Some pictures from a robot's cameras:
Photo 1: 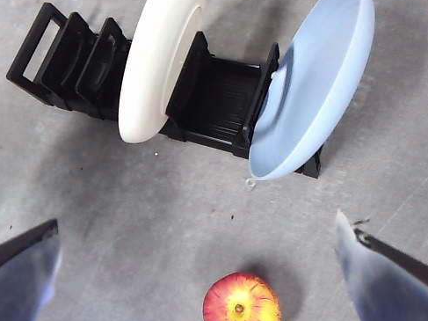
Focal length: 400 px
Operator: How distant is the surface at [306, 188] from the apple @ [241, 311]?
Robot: 152 millimeters.
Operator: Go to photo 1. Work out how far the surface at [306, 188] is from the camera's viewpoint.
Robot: 438 millimeters.
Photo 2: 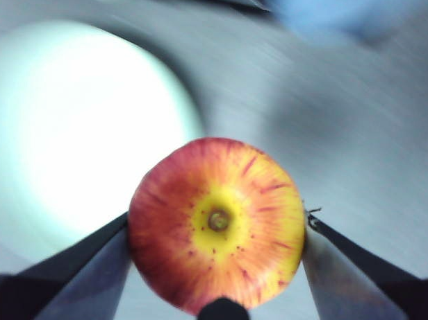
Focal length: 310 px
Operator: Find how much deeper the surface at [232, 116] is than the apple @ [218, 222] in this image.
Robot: 159 millimeters.
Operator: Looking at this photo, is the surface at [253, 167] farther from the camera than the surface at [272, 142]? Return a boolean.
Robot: False
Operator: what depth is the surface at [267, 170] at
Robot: 116 millimeters.
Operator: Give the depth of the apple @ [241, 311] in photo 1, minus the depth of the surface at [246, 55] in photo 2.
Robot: 93 millimeters.
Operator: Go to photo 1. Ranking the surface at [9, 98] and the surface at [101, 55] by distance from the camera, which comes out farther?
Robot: The surface at [9, 98].
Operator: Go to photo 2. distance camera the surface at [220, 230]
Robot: 109 millimeters.
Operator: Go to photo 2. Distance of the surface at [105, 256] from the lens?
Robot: 104 millimeters.
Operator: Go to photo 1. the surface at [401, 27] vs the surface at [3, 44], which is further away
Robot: The surface at [3, 44].
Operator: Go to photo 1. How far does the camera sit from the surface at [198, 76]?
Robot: 486 millimeters.
